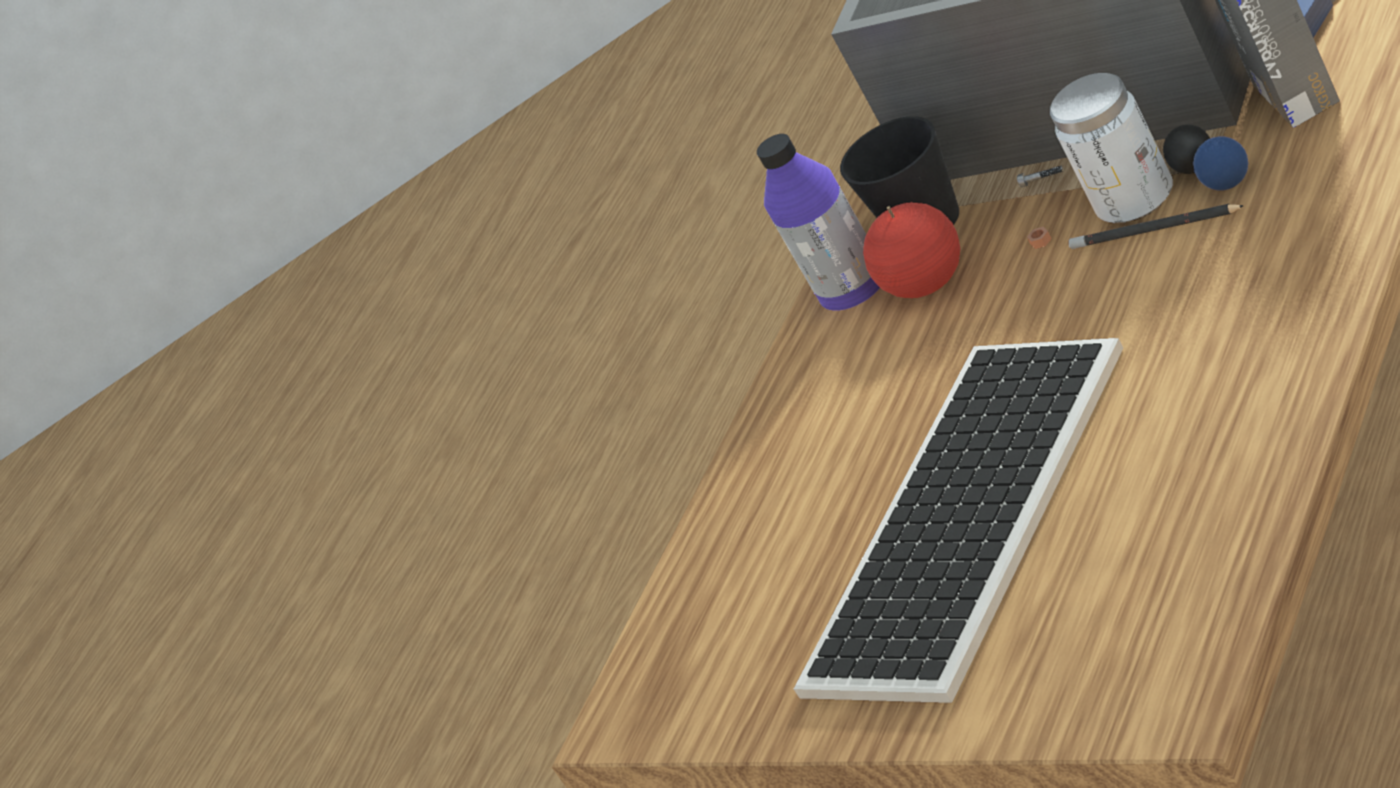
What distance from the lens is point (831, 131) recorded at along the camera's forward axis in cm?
445.4

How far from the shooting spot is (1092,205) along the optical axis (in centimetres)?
238.7

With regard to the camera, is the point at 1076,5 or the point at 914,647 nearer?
the point at 914,647

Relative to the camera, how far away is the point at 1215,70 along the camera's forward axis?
7.831 feet

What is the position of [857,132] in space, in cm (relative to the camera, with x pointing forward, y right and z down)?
(441.6, 23.6, -39.1)

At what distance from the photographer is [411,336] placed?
4.582 m

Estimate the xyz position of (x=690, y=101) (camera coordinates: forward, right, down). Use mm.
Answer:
(4729, -15, -469)

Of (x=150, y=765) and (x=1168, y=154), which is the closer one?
(x=1168, y=154)

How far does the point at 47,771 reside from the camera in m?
4.143

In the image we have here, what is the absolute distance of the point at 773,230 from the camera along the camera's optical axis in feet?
14.171

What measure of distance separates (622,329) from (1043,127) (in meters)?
1.881

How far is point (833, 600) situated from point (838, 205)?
1.278 feet

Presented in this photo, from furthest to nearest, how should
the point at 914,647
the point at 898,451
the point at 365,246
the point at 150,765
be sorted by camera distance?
the point at 365,246, the point at 150,765, the point at 898,451, the point at 914,647

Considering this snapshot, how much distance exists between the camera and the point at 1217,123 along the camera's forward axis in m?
2.416

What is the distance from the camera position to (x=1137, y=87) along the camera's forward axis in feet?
7.925

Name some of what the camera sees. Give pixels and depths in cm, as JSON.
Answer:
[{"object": "keyboard", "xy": [959, 524], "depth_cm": 216.3}, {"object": "bolt", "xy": [1038, 175], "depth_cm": 247.7}]

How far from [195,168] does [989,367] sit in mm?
2773

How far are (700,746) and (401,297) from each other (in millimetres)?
2626
